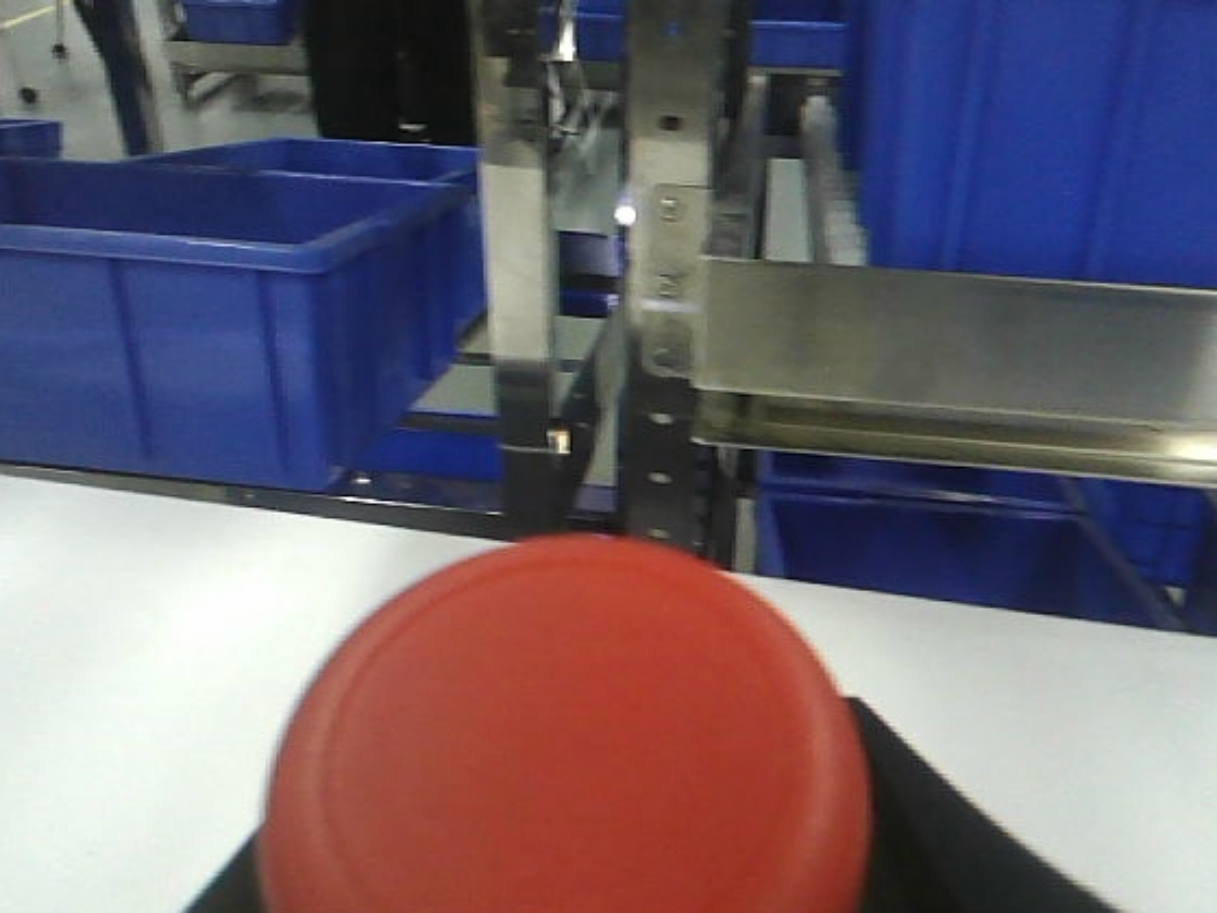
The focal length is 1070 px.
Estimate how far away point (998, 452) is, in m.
0.574
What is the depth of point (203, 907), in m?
0.084
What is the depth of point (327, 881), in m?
0.070
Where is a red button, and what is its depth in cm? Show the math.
Position in the image: (571, 794)
Endpoints: (271, 792), (867, 792)
Span in pixels = 867 - 271 = 596 px
Real span ≈ 4.2 cm
Depth = focal length · real span / span in pixels = 1070 · 4.2 / 596 = 7.5 cm
